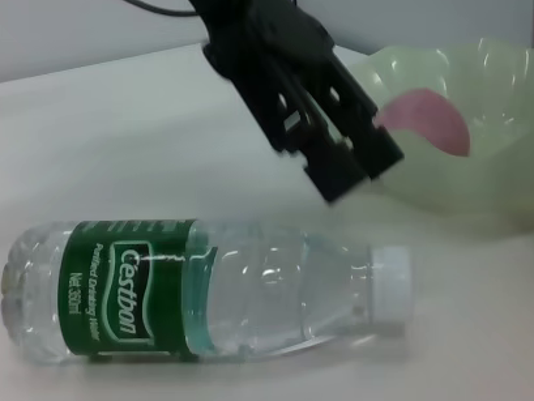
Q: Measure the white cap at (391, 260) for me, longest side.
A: Roughly 1.3 inches
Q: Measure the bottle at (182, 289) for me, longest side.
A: Roughly 6.9 inches
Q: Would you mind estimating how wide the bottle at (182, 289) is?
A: Roughly 2.3 inches
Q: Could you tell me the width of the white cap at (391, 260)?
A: Roughly 0.7 inches
